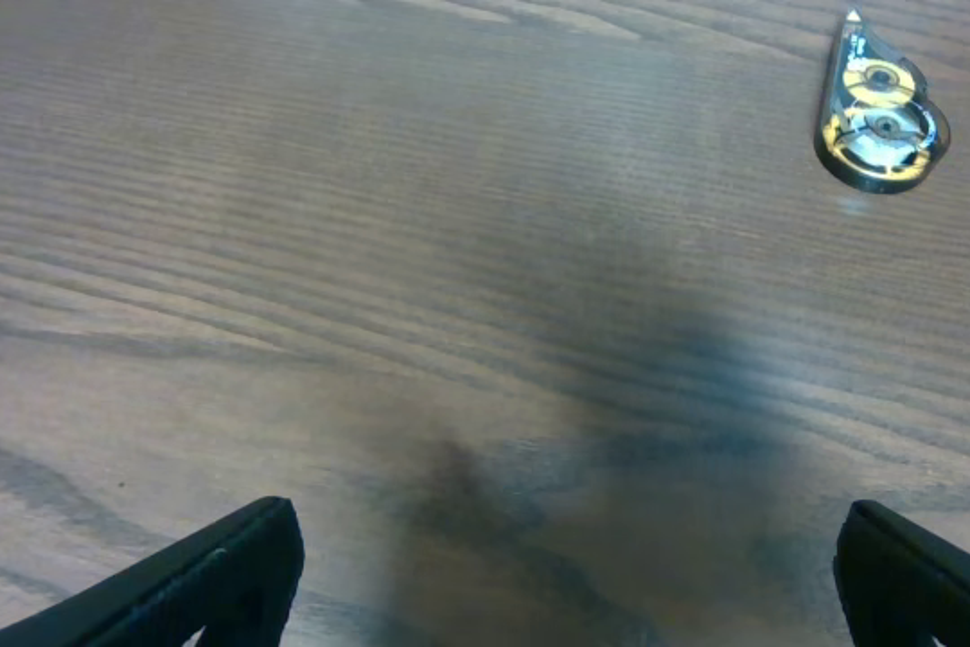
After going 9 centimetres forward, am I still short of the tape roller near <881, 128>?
Yes.
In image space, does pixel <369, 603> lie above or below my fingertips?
Below.
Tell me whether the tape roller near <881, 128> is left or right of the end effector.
Right.
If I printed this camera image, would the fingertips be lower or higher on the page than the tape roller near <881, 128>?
Lower.
